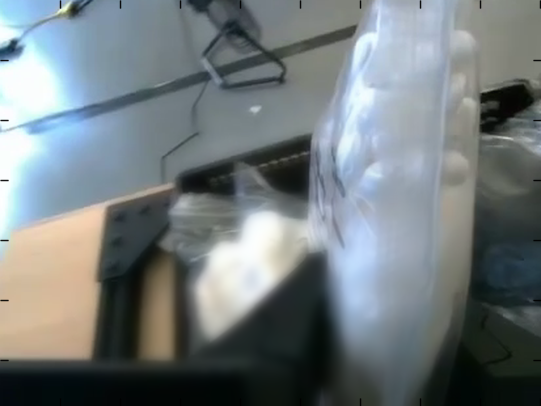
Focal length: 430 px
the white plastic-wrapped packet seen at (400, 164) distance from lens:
6.7 centimetres
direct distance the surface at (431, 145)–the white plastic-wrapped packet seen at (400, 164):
0.6 centimetres
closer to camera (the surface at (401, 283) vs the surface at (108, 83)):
the surface at (401, 283)
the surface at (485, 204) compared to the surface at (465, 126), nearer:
the surface at (465, 126)
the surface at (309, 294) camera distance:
8.1 centimetres
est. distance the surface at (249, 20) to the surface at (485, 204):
151.6 centimetres
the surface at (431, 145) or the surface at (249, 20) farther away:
the surface at (249, 20)
